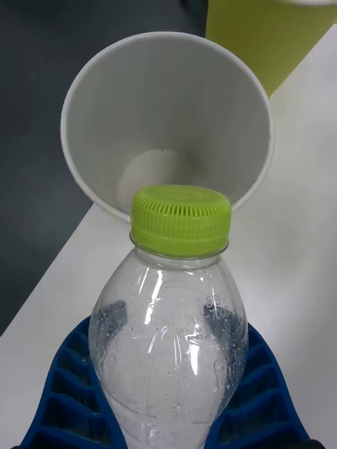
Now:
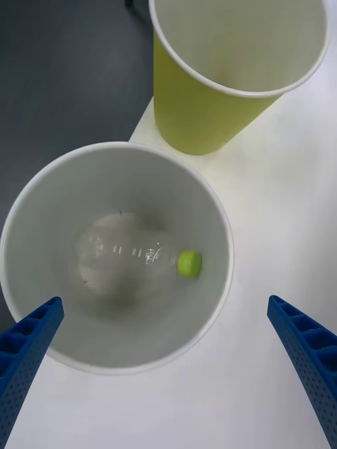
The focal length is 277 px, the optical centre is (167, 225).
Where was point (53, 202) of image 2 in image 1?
[108, 95]
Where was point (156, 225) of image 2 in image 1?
[195, 163]
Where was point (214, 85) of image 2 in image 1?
out of view
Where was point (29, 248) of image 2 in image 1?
[85, 127]
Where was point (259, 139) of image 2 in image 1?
[304, 96]
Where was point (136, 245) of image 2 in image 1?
[173, 181]
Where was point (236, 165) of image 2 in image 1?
[279, 118]
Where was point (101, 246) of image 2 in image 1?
[140, 178]
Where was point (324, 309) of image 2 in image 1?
out of view
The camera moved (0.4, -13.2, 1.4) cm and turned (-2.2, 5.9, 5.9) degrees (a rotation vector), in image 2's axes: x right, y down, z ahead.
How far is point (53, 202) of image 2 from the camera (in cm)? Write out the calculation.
Same point in image 1: (108, 95)
Lens distortion: small
Corrected for the turn = (108, 95) rotated by (2.2, -5.9, -5.9) degrees = (62, 86)
Shift in y = 86 - 202 = -116 px
Pixels from centre = 86 - 225 = -139 px
Depth = (focal length * move down - pixels from centre * move ahead) / shift = (277 * (-13.2) - (-139) * 1.4) / (-116) = (-3656.4 - (-194.6)) / (-116) = -3461.8 / (-116) = 29.8 cm
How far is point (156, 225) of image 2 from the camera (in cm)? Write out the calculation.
Same point in image 1: (195, 163)
Lens distortion: small
Corrected for the turn = (195, 163) rotated by (2.2, -5.9, -5.9) degrees = (159, 151)
Shift in y = 151 - 225 = -74 px
Pixels from centre = 151 - 225 = -74 px
Depth = (focal length * move down - pixels from centre * move ahead) / shift = (277 * (-13.2) - (-74) * 1.4) / (-74) = (-3656.4 - (-103.6)) / (-74) = -3552.8 / (-74) = 48.0 cm
